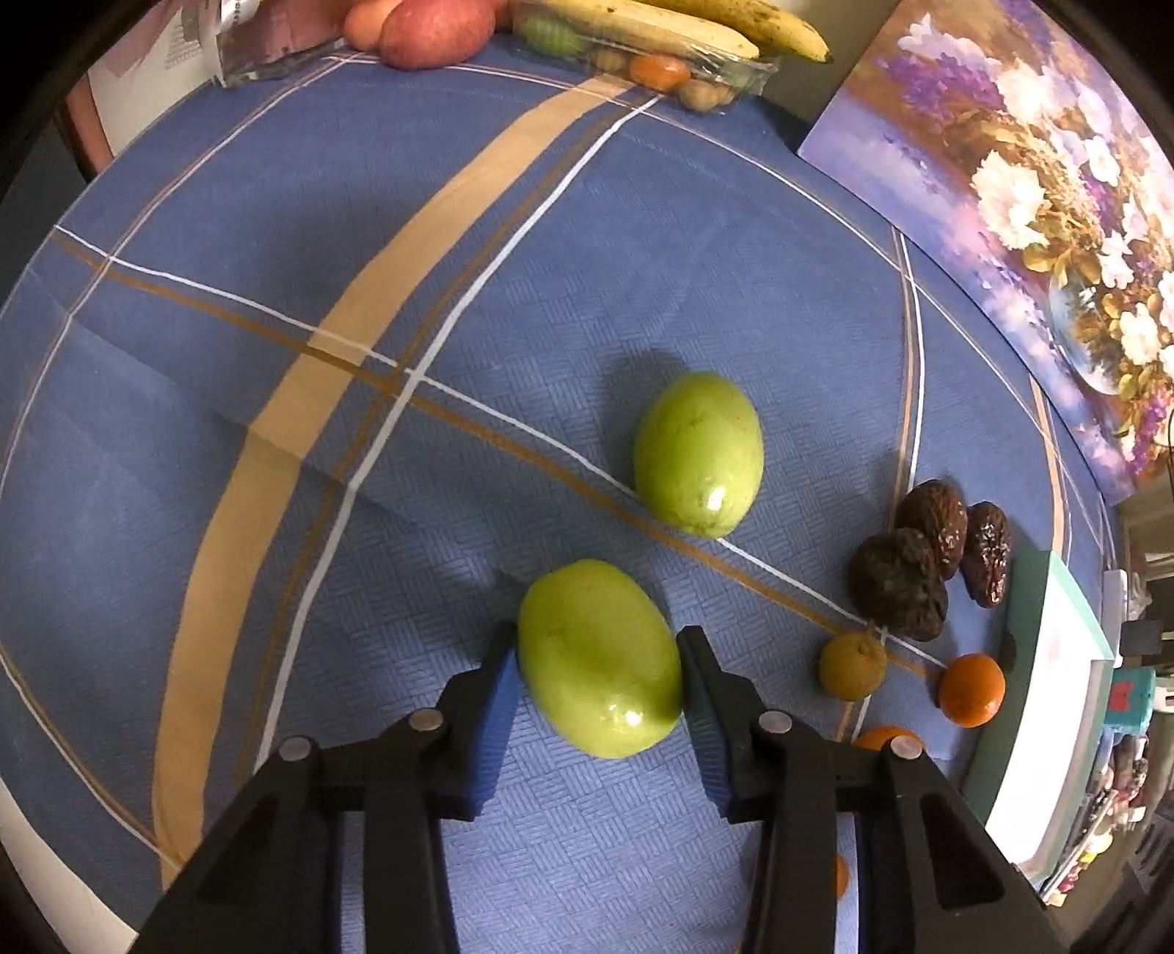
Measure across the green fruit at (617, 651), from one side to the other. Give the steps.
Physical size ≈ 3.6 cm
Opposite edges: (530, 691), (668, 628)
Size in the image = √((668 - 530)² + (691 - 628)²) = 152 px
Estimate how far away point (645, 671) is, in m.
0.094
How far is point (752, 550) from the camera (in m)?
0.145
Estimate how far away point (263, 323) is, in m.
0.121
